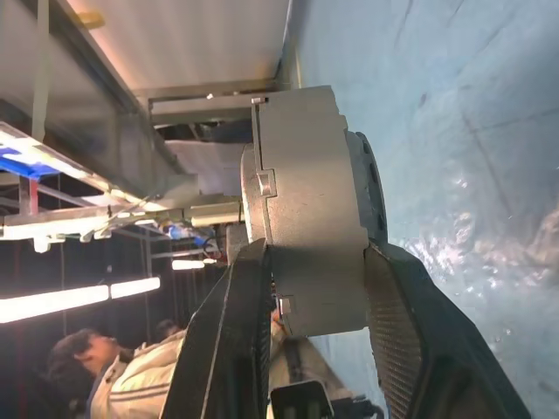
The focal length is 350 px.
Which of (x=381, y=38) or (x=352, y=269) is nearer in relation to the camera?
(x=352, y=269)

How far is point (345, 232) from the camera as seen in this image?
9.1 centimetres

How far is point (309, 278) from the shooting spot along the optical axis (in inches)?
3.66

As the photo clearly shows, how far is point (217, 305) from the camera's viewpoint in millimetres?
71

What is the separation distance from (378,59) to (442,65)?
4.38 inches

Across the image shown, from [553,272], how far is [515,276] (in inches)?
0.89

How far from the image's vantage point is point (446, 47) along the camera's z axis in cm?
21.6

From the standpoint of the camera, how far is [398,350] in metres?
0.07

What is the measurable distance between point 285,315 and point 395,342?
34 millimetres

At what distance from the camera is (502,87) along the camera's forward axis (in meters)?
0.17

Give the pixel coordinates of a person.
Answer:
[113, 383]

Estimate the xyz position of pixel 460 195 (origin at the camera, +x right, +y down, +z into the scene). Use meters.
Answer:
(0.116, -0.011, 0.214)

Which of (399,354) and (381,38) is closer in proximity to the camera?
(399,354)

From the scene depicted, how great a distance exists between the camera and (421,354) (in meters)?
0.06

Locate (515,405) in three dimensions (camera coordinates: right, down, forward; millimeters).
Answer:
(39, 31, 55)

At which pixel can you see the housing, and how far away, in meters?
(306, 209), 0.092 meters

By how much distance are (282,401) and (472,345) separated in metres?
0.18

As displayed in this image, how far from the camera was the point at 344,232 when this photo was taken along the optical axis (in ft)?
0.30

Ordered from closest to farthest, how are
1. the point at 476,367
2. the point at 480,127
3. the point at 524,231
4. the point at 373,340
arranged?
the point at 476,367, the point at 373,340, the point at 524,231, the point at 480,127
